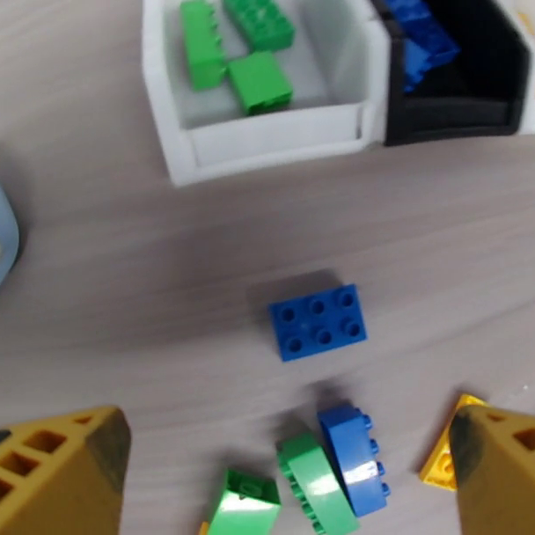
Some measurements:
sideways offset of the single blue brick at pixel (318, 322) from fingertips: 18mm to the right
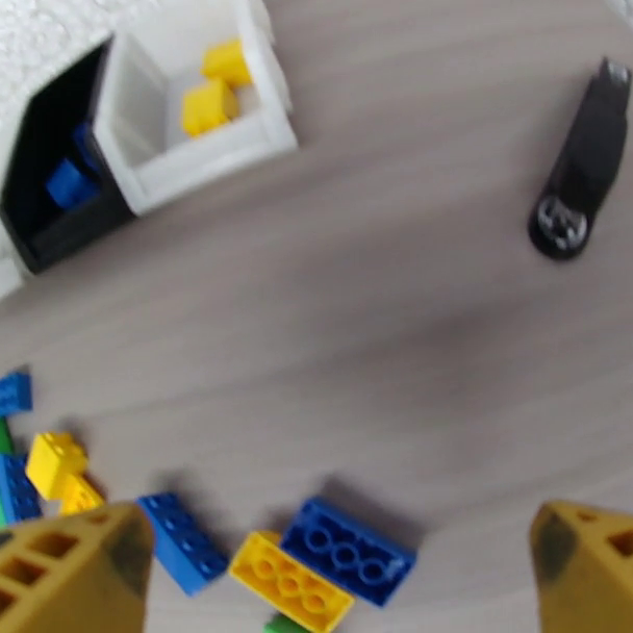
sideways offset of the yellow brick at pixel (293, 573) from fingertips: 30mm to the left
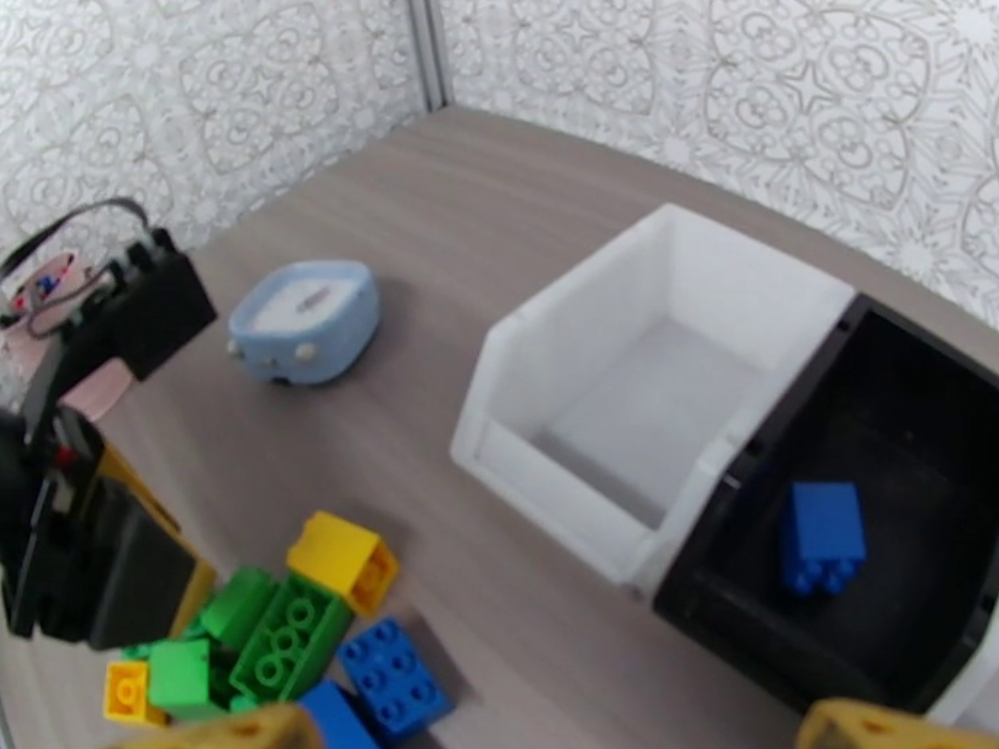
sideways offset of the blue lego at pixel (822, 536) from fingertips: 108mm to the right
